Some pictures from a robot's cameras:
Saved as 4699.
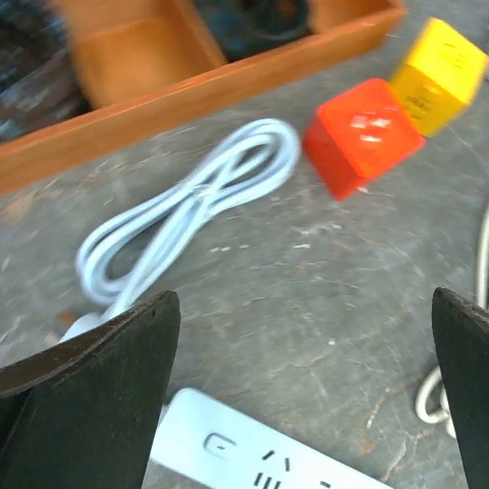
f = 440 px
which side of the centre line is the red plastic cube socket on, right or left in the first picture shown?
Right

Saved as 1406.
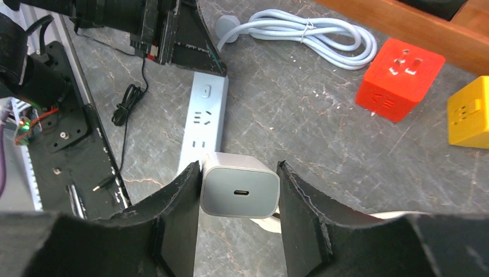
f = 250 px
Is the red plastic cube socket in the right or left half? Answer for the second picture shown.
Right

